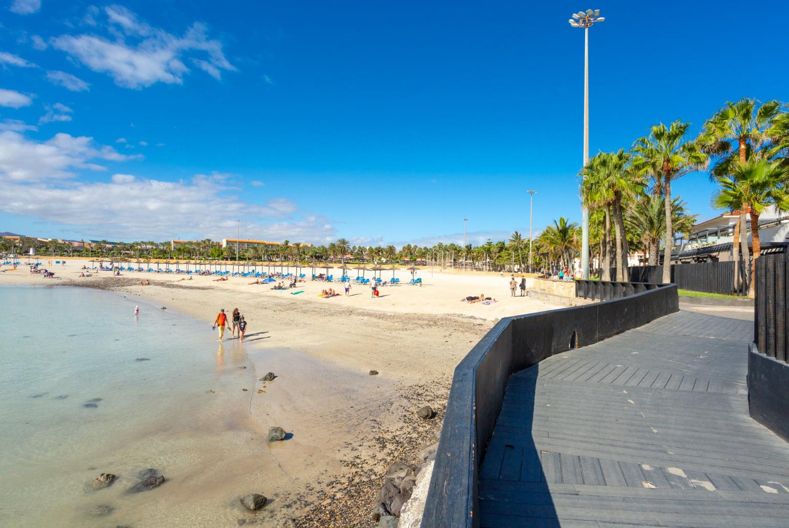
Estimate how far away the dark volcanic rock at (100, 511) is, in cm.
598.4
